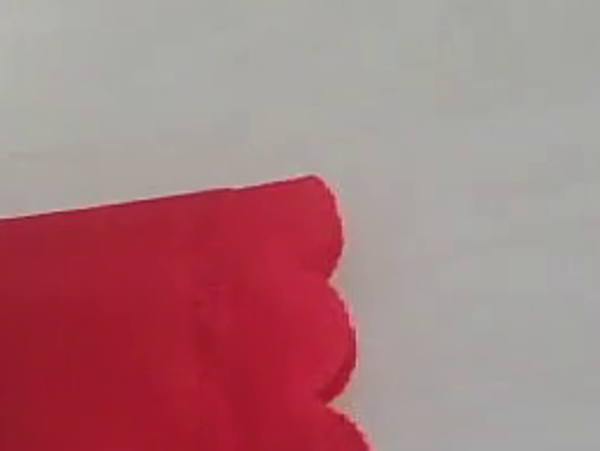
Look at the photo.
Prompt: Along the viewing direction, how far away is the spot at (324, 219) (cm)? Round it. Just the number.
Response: 33

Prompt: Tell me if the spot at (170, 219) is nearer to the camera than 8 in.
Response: no

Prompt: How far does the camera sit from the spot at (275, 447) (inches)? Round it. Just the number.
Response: 12

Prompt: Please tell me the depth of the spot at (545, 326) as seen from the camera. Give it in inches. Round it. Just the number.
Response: 13

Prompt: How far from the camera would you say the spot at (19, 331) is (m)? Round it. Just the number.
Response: 0.33

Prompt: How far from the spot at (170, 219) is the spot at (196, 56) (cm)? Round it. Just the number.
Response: 7

